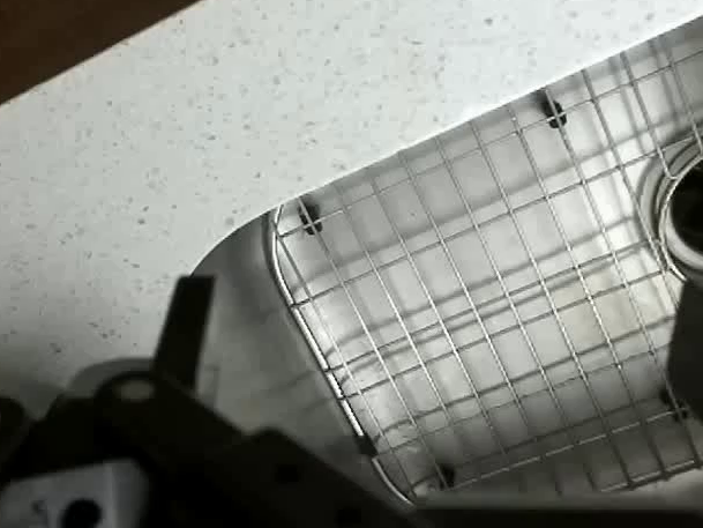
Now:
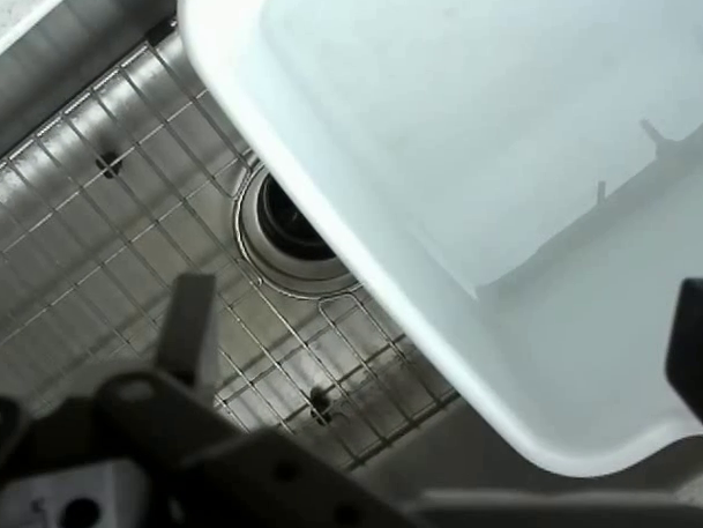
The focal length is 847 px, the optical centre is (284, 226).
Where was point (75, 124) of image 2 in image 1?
hidden
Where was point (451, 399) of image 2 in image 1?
out of view
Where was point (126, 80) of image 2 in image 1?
hidden
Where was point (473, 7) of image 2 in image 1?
out of view
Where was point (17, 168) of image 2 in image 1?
hidden
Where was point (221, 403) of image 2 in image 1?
[573, 374]
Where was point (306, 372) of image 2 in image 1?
hidden
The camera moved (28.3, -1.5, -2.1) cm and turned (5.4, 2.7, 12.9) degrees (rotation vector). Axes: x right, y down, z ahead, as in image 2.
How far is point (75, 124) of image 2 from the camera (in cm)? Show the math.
In image 1: hidden, so can't triangulate
Depth by eye ≈ 63.3 cm
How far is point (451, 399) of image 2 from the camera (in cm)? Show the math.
In image 1: out of view, so can't triangulate
Depth by eye ≈ 67.2 cm
